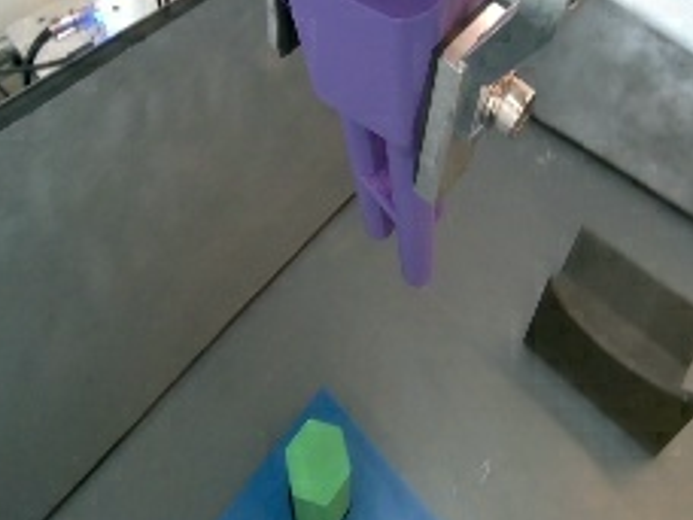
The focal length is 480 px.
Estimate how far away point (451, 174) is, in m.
0.142
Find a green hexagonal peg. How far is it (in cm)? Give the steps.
Position in the image: (317, 457)
Opposite edges: (290, 480), (348, 480)
Size in the image = 348 − 290 = 58 px
Real size ≈ 3.5 cm
Distance from the camera = focal length × real size / size in the image = 480 × 3.5 / 58 = 29.0 cm
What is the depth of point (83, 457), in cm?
38.0
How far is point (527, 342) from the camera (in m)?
0.440
